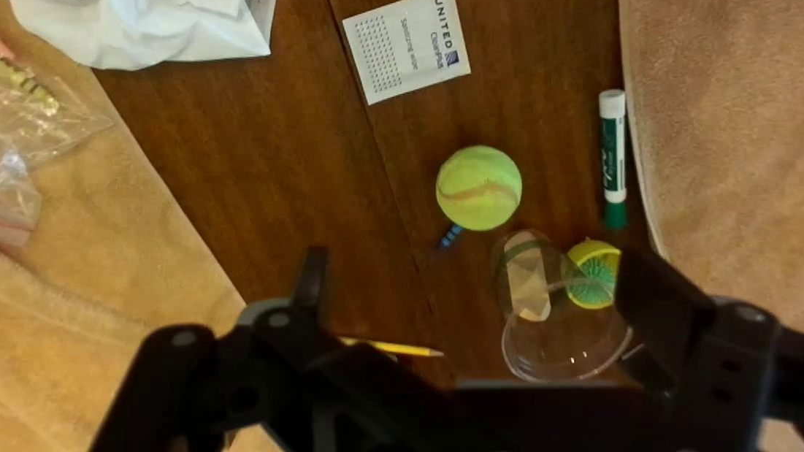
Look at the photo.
Q: Hey, how wide's the green ball seen at [477, 177]? In millimeters, please.
A: 61 millimetres
Q: How far from the camera would you say the green ball seen at [477, 177] is? In millimeters, please.
A: 380 millimetres
